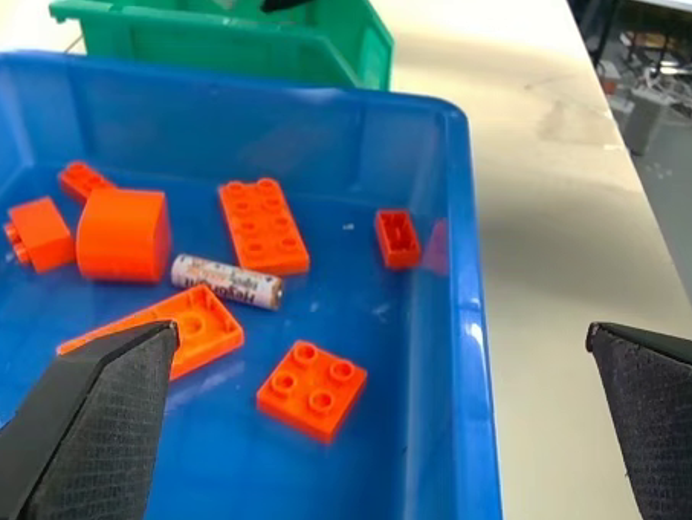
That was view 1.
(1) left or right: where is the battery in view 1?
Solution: left
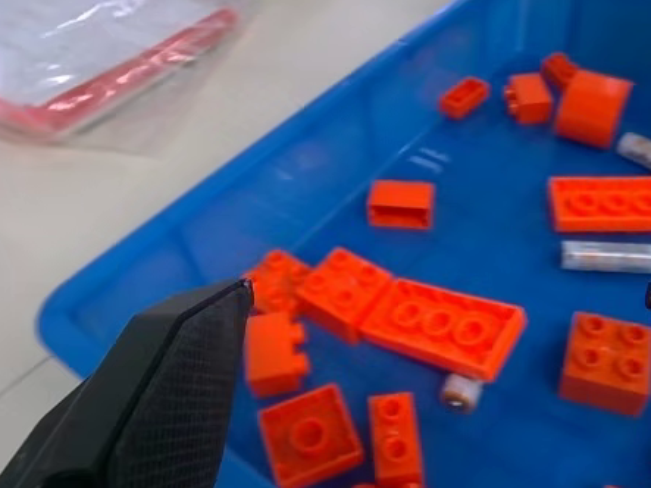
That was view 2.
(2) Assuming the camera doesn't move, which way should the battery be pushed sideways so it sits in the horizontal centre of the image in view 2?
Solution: left
